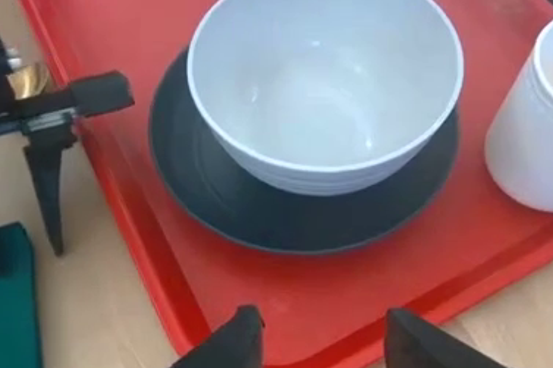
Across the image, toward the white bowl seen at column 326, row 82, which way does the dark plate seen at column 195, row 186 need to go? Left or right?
right
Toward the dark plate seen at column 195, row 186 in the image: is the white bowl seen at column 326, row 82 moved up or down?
down
